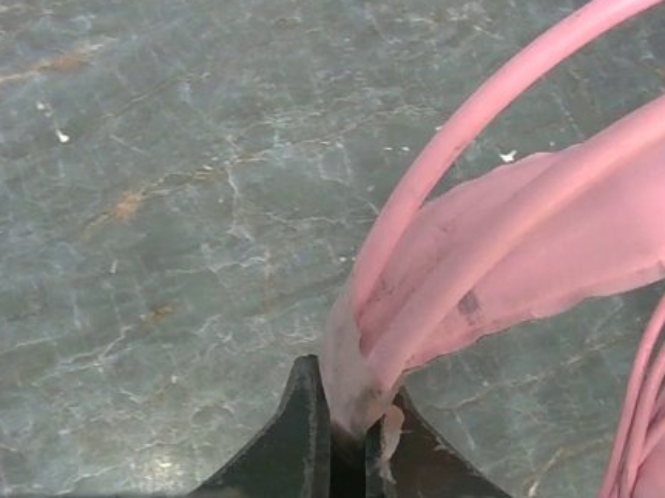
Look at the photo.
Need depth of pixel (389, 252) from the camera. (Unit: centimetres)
About 11 cm from the camera.

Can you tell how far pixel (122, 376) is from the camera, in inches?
14 in from the camera.

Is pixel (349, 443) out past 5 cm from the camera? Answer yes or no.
Yes

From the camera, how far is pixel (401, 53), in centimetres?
The camera is 43 cm from pixel (401, 53).

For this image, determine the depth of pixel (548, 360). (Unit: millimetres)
The depth is 381 mm.

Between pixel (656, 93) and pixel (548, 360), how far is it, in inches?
Looks like 8 in.

